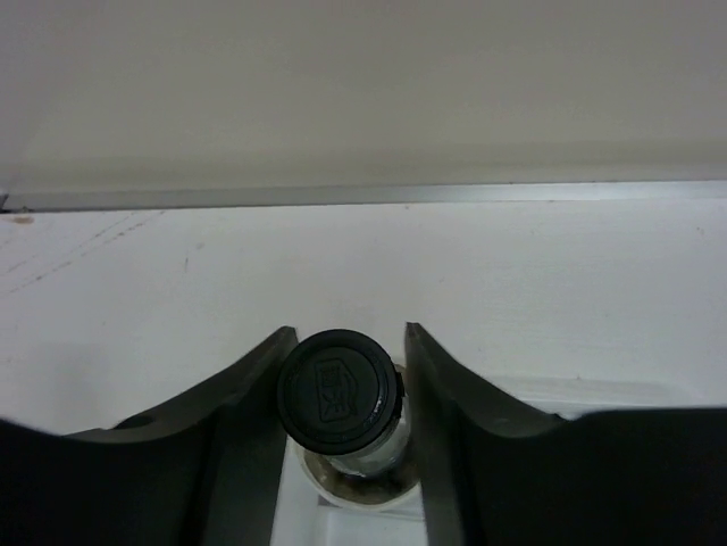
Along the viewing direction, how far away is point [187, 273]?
~17.5 in.
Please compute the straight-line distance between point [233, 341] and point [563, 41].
~13.7 in.
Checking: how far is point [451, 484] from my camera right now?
~2.4 in.
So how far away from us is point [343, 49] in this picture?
~12.4 in.
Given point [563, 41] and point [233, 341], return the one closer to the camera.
Point [563, 41].
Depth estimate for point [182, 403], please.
~3.3 in.
